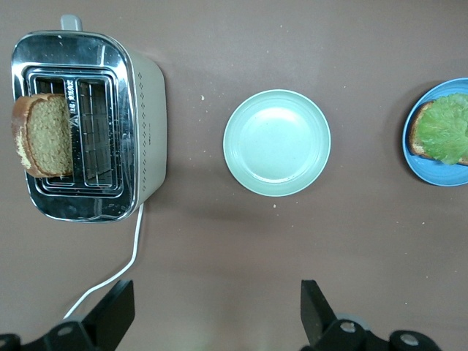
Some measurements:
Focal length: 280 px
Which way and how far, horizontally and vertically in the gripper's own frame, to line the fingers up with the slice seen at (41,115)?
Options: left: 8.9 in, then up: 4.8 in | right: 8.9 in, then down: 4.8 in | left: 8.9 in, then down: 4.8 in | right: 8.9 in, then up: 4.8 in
left: 8.9 in, then up: 4.8 in
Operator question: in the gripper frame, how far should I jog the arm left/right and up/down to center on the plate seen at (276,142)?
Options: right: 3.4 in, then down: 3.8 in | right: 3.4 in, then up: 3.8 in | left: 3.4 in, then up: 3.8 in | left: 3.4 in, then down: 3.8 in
right: 3.4 in, then up: 3.8 in
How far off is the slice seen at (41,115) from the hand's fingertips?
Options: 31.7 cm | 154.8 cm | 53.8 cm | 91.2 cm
31.7 cm
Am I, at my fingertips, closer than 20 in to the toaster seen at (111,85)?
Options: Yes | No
Yes
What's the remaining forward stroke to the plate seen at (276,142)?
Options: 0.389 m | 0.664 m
0.389 m
